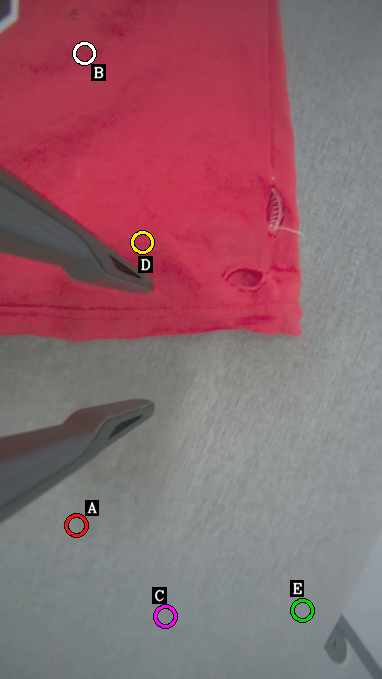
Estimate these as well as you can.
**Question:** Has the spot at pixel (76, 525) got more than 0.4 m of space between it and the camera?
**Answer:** No.

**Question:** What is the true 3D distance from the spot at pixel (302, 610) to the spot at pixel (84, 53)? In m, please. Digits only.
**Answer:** 0.391

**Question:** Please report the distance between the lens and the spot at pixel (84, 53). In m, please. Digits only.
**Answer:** 0.118

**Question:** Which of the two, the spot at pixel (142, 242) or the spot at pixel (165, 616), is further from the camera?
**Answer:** spot at pixel (165, 616)

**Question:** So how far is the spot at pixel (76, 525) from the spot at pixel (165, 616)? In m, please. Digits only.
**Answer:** 0.098

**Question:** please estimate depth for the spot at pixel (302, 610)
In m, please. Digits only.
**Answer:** 0.199

